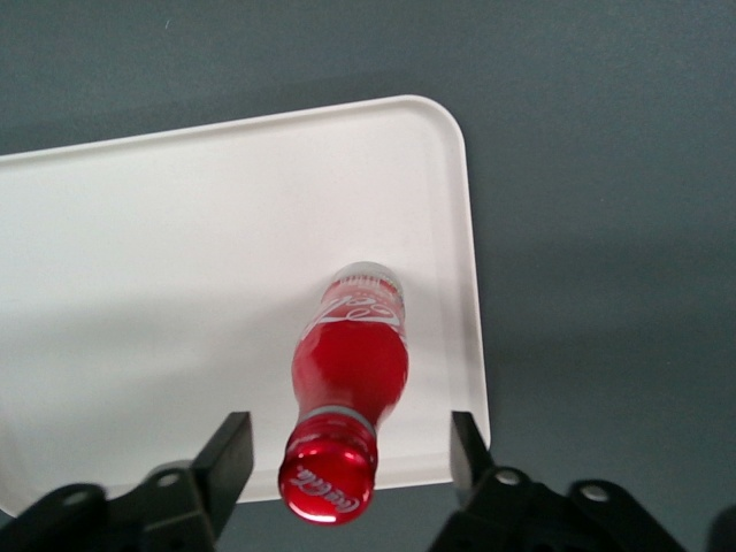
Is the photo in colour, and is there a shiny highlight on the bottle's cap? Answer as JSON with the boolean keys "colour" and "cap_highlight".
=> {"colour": true, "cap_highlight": true}
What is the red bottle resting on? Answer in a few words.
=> On a white tray.
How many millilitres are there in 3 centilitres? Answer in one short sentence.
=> There are 30 millilitres in 3 centilitres.
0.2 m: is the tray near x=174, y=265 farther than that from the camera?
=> Yes
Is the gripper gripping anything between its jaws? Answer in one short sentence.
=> No, its jaws are open and do not appear to be gripping anything.
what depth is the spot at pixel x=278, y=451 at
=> 0.329 m
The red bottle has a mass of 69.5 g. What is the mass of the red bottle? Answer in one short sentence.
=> The red bottle has a mass of 69.5 g.
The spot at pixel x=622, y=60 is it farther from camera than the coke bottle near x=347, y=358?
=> Yes
